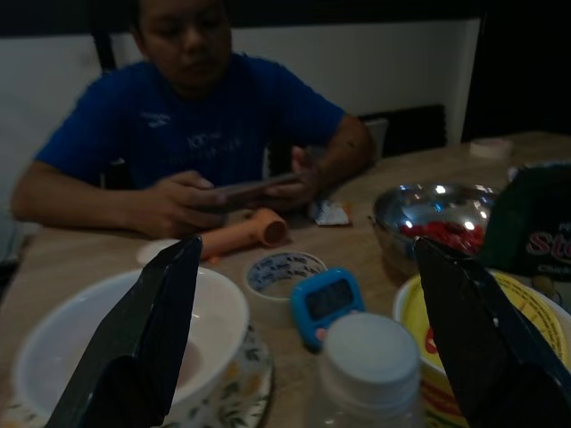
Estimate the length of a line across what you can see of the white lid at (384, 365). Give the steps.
Actual span ≈ 3.9 cm
Edge pixels: (321, 359), (419, 369)
Span in pixels = √((419 - 321)² + (369 - 359)²) = 99 px
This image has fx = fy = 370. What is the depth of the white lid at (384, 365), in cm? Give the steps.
Depth = focal length × actual span / span in pixels = 370 × 3.9 / 99 = 14.6 cm
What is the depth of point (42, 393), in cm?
20.9
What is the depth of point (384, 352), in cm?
14.5
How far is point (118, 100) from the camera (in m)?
0.601
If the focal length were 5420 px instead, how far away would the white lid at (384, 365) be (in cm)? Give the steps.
Depth = focal length × actual span / span in pixels = 5420 × 3.9 / 99 = 213.5 cm
